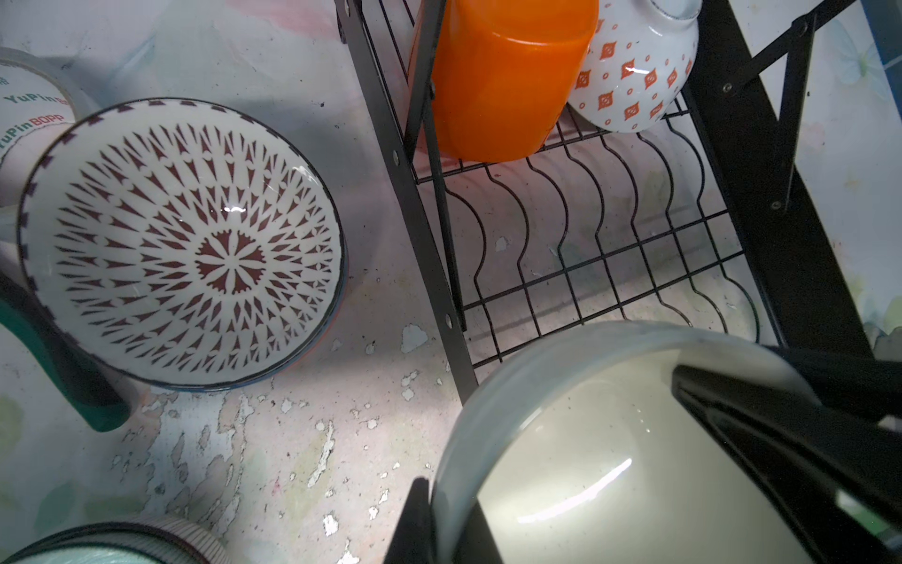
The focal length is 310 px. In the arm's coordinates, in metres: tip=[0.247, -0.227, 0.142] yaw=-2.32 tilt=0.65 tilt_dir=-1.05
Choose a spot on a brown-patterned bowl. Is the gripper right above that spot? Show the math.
Brown-patterned bowl: at (183, 239)
Going straight down, the gripper lands at: (394, 415)
Offset right in the image ≈ -0.117 m
Offset up in the image ≈ 0.097 m
Image right, in the arm's axes = (cos(yaw), sin(yaw)) = (cos(-2.32), sin(-2.32)) = (-0.681, -0.732)
Image up, in the arm's axes = (-sin(yaw), cos(yaw)) = (0.732, -0.681)
Move = offset right × image right + offset up × image up = -0.117 × (-0.681, -0.732) + 0.097 × (0.732, -0.681) = (0.151, 0.020) m
New position = tip + move = (0.247, -0.227) + (0.151, 0.020) = (0.398, -0.207) m
Distance to move = √(0.151² + 0.020²) = 0.152 m
Lined up (within 0.02 m)? 0.152 ≥ 0.02, so no
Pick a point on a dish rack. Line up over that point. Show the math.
Dish rack: at (740, 273)
Going straight down, the gripper lands at: (394, 415)
Offset right in the image ≈ 0.298 m
Offset up in the image ≈ 0.105 m
Image right, in the arm's axes = (cos(yaw), sin(yaw)) = (cos(-2.32), sin(-2.32)) = (-0.681, -0.732)
Image up, in the arm's axes = (-sin(yaw), cos(yaw)) = (0.732, -0.681)
Move = offset right × image right + offset up × image up = 0.298 × (-0.681, -0.732) + 0.105 × (0.732, -0.681) = (-0.126, -0.290) m
New position = tip + move = (0.247, -0.227) + (-0.126, -0.290) = (0.121, -0.517) m
Distance to move = √((-0.126)² + (-0.290)²) = 0.316 m
Already lined up (within 0.02 m)? 0.316 ≥ 0.02, so no
